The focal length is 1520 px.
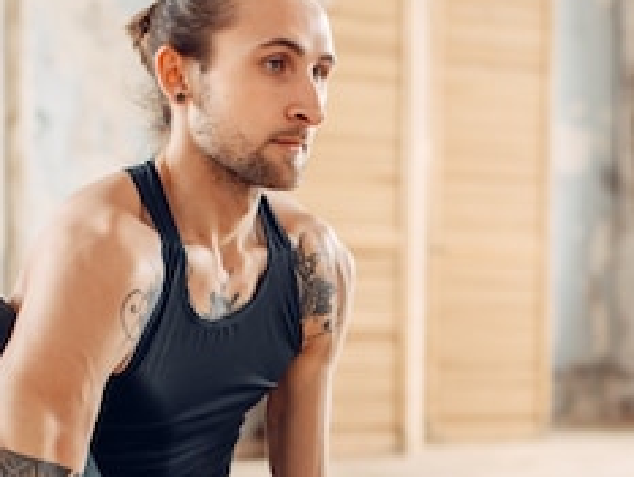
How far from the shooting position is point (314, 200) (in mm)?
5853

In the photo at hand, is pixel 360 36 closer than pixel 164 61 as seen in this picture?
No

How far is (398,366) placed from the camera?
6.02m

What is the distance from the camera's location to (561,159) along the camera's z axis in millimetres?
7432

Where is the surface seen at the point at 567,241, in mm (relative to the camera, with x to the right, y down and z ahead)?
(1226, 13, 7418)

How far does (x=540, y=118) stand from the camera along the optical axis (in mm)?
6680

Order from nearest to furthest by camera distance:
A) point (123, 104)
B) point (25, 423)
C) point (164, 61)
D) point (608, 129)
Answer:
point (25, 423), point (164, 61), point (123, 104), point (608, 129)

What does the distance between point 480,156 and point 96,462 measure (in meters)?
4.96

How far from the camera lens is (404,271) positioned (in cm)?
603

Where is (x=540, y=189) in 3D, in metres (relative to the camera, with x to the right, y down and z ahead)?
(0.98, -0.22, 6.69)

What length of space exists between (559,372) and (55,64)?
121 inches

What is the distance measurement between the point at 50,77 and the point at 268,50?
3936 mm

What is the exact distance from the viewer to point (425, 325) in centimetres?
632

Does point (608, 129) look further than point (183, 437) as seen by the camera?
Yes

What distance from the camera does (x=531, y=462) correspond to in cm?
568

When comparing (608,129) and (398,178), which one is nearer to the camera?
(398,178)

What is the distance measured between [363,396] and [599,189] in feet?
7.46

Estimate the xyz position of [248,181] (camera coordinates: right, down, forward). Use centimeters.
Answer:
(-7, -6, 170)

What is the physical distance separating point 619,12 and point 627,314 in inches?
60.3

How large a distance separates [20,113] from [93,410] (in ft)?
13.0

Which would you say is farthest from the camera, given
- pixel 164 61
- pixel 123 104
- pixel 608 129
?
pixel 608 129

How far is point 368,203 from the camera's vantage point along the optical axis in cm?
596

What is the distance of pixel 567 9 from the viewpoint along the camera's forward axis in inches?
295
